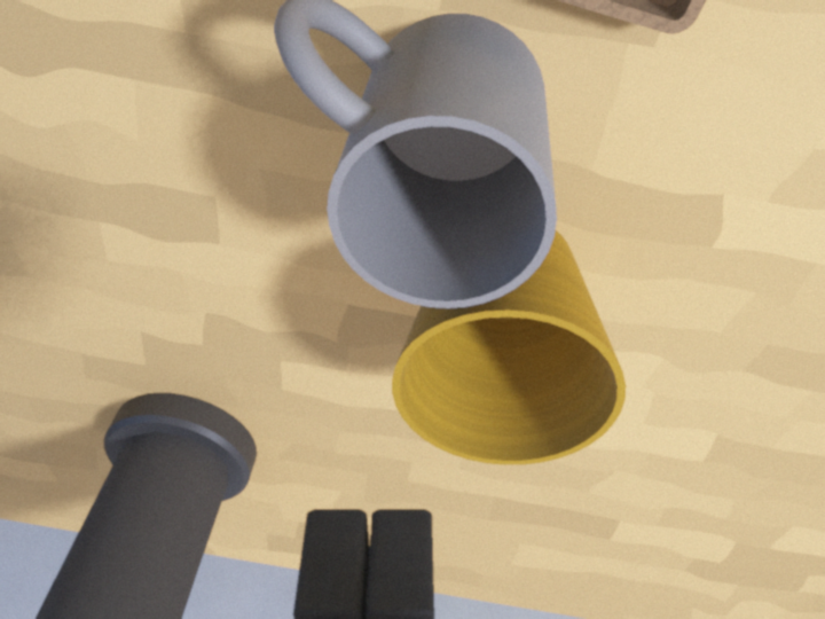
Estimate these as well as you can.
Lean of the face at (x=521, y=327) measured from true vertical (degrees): 10°
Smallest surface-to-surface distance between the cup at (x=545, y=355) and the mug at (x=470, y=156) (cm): 0.6 centimeters
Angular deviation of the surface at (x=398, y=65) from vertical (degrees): 0°
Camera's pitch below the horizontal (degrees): 48°
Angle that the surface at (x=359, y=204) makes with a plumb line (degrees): 0°
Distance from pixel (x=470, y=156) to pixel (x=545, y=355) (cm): 9.6 centimeters
